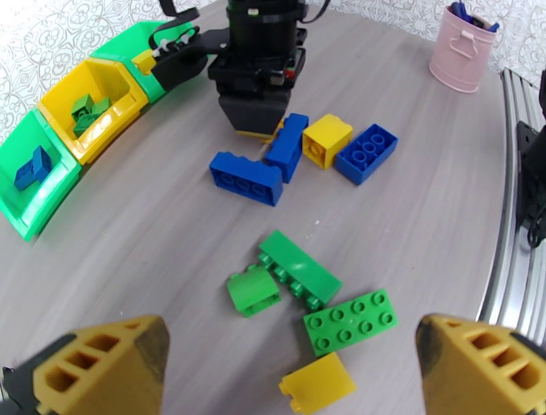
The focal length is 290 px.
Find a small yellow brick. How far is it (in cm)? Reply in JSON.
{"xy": [327, 137], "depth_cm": 26.0}
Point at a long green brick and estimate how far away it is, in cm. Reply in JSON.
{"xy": [313, 284], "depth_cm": 18.8}
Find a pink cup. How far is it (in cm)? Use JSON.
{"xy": [463, 48], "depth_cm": 29.0}
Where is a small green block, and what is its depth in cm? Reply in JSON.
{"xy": [336, 327], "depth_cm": 18.0}
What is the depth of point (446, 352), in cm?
6.8
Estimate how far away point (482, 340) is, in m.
0.066
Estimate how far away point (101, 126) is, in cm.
28.0
